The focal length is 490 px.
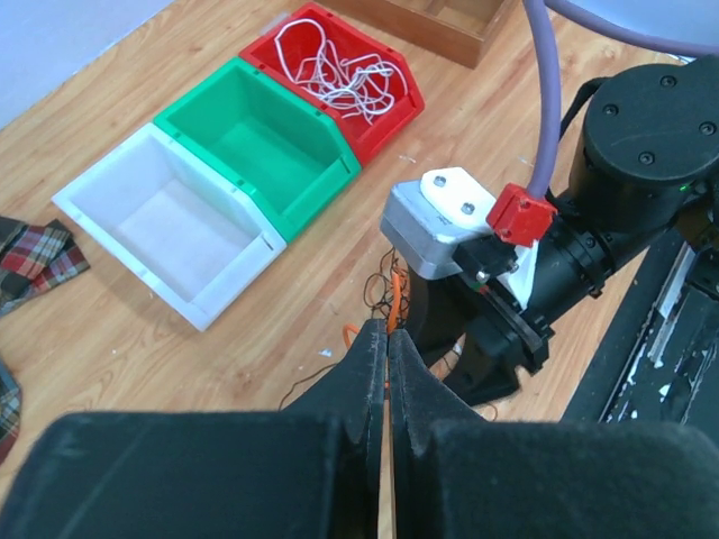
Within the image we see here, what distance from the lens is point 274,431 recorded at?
0.034m

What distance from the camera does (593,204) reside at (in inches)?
8.83

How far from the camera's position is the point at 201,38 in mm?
661

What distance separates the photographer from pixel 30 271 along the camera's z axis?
0.509m

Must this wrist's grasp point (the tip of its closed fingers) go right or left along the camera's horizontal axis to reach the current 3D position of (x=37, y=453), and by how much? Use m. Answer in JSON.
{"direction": "left", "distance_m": 0.031}

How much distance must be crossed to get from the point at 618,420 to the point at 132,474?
52.0cm

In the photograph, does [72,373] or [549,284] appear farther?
[72,373]

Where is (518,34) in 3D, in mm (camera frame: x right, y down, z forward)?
(225, -333, 672)

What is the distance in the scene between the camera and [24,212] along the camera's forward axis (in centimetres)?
55.2

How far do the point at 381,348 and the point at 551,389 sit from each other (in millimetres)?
410

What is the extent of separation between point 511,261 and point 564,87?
1.714 feet

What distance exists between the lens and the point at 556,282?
0.824 feet

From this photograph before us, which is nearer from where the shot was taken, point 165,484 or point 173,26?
point 165,484

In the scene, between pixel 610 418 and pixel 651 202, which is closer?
pixel 651 202

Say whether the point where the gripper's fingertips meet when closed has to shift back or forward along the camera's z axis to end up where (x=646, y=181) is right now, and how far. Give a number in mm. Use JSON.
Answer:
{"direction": "forward", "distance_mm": 40}

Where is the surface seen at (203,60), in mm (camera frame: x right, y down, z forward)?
(-202, -273, 646)

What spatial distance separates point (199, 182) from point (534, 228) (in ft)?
1.295

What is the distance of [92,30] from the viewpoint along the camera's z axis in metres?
0.623

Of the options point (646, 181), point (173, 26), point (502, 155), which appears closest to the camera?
point (646, 181)

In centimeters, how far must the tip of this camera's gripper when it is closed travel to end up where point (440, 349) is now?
16.9

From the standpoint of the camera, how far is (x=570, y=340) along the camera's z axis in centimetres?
49.0

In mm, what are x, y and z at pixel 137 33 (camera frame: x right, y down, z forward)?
(-295, -316, 665)

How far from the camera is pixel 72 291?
51.4 cm

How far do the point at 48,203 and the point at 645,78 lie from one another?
0.587 metres

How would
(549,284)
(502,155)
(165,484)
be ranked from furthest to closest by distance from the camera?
(502,155)
(549,284)
(165,484)

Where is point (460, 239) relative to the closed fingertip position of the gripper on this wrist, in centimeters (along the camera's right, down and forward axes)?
(3.5, -3.3, 5.7)
